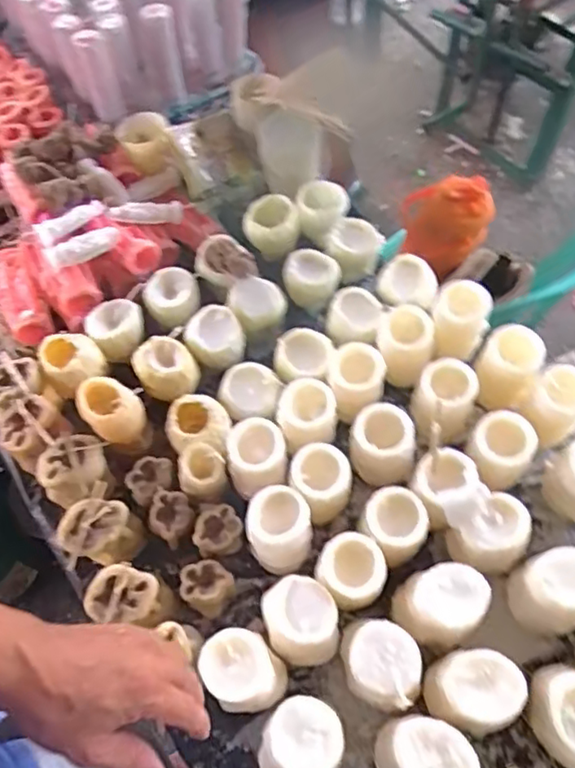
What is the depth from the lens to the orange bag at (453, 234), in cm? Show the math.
Opposite edges: (444, 178), (443, 280)
Real size across the view ~ 18.2 cm
Size in pixels = sqrt((444 - 443)**2 + (280 - 178)**2) = 102 px
Focal length ~ 600 px
Depth = focal length * real size / size in pixels = 600 * 18.2 / 102 = 107.1 cm
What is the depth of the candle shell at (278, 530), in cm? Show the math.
Opposite edges: (278, 484), (278, 575)
Real size across the view ~ 9.5 cm
Size in pixels = 575 - 484 = 91 px
Depth = focal length * real size / size in pixels = 600 * 9.5 / 91 = 62.6 cm
